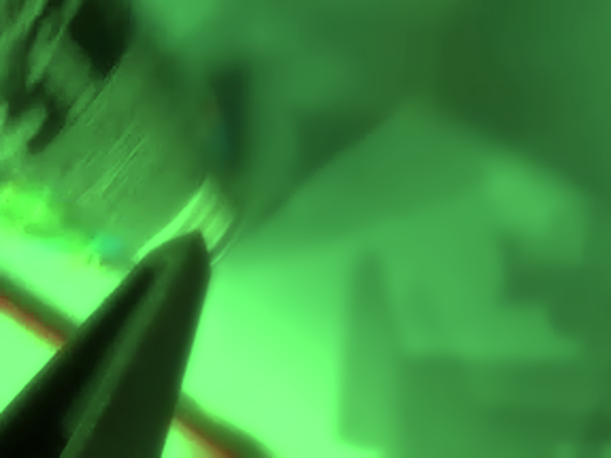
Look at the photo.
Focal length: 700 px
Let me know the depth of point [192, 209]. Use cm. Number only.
20
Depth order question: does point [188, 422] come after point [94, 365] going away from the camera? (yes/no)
yes
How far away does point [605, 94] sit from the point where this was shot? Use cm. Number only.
23
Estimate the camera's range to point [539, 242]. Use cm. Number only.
22
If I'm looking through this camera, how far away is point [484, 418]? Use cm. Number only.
21
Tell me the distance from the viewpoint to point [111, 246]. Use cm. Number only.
19
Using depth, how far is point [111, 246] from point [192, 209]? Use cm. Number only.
3
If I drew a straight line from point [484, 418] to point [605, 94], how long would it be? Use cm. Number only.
12
